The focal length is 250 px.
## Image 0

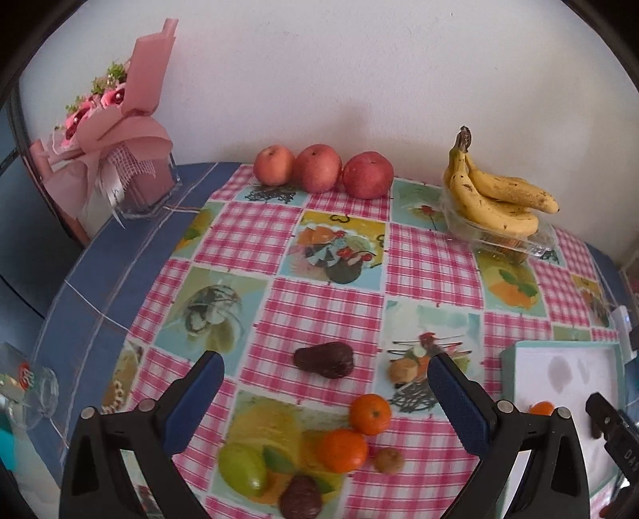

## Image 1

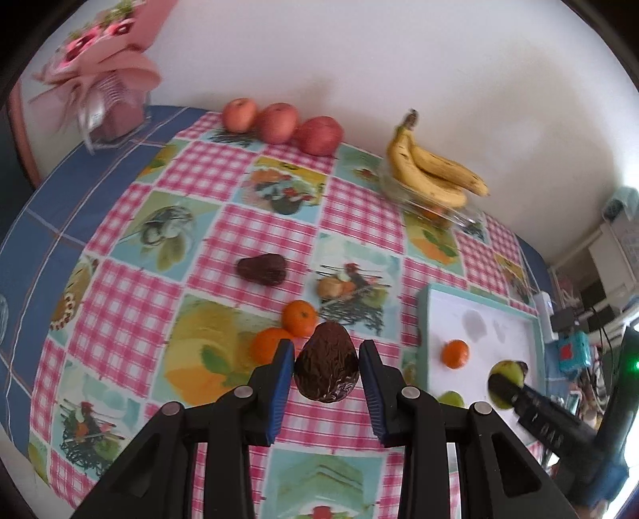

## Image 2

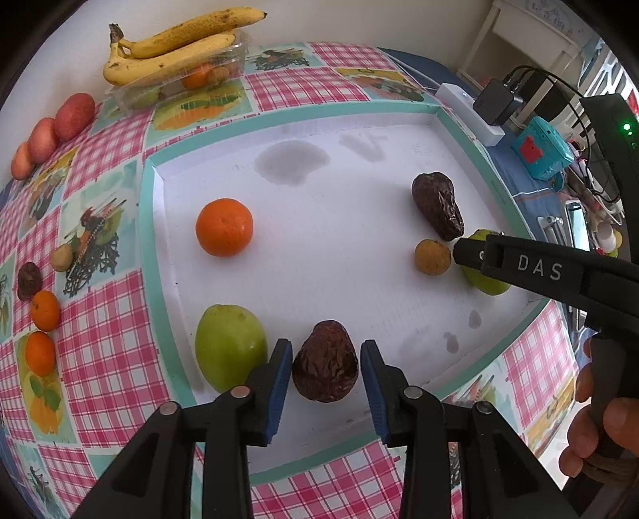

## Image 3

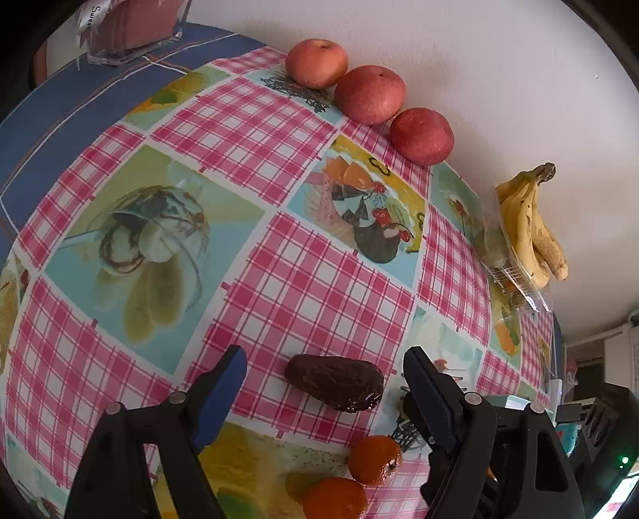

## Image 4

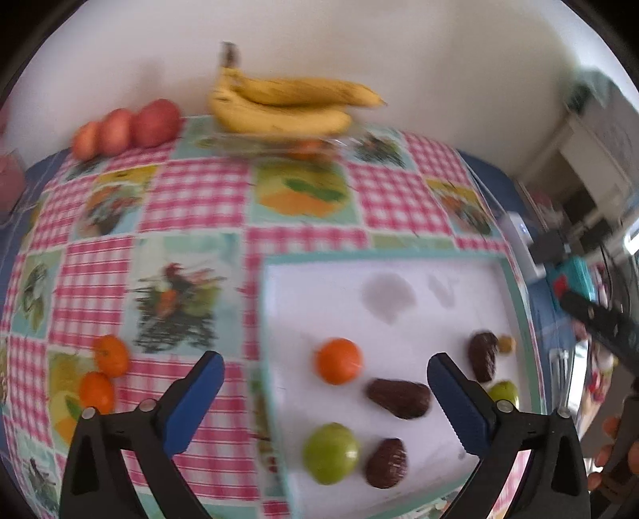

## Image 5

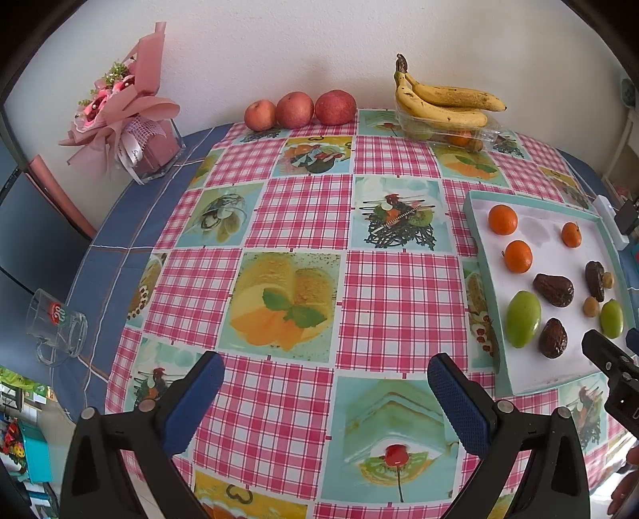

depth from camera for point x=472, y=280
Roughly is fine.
Approx. 23 cm.

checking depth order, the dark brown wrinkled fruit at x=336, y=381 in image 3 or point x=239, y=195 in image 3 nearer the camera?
The dark brown wrinkled fruit at x=336, y=381 in image 3.

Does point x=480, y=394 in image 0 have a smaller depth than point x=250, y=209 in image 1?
Yep.

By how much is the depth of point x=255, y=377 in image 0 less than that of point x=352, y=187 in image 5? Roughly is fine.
9 cm.

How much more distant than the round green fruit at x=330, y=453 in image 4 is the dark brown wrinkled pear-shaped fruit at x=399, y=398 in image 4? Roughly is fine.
Approx. 3 cm.

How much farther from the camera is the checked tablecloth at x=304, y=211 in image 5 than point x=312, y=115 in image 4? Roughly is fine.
7 cm.

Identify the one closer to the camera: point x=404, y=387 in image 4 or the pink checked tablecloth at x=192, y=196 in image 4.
Point x=404, y=387 in image 4.

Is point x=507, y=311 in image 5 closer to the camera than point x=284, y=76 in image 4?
Yep.

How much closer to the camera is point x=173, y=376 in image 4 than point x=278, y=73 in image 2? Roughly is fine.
7 cm.

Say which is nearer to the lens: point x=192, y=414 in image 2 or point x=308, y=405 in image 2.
Point x=192, y=414 in image 2.

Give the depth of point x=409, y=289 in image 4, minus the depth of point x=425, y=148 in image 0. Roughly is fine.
-11 cm.

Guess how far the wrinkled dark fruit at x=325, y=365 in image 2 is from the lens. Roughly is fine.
Approx. 11 cm.

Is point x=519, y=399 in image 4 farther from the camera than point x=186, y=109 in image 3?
Yep.

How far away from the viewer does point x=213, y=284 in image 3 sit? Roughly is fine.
Approx. 13 cm.

